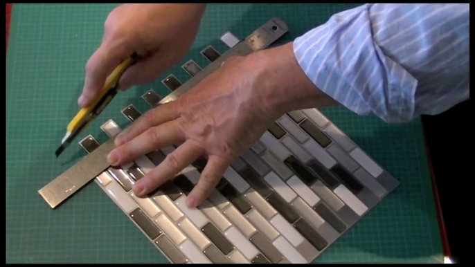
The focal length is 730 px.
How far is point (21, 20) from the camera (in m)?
0.835
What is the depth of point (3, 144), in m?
0.768
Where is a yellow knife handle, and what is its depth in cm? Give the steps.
Pixel: (103, 92)
Edge pixels: (67, 131), (131, 57)
Span in pixels = sqrt((131 - 67)^2 + (131 - 57)^2) = 98 px
Actual span ≈ 9.7 cm
Distance from the camera = focal length * actual span / span in pixels = 730 * 9.7 / 98 = 72.3 cm
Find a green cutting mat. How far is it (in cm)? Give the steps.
Pixel: (95, 215)
Edge pixels: (9, 115), (431, 191)
Span in pixels = sqrt((431 - 9)^2 + (191 - 115)^2) = 429 px
Actual span ≈ 45.3 cm
Distance from the camera = focal length * actual span / span in pixels = 730 * 45.3 / 429 = 77.1 cm
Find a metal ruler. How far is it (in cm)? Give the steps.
Pixel: (100, 153)
Edge pixels: (44, 198), (281, 20)
Span in pixels = sqrt((281 - 44)^2 + (198 - 20)^2) = 296 px
Actual span ≈ 30.6 cm
Distance from the camera = focal length * actual span / span in pixels = 730 * 30.6 / 296 = 75.5 cm
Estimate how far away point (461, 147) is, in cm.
82.2
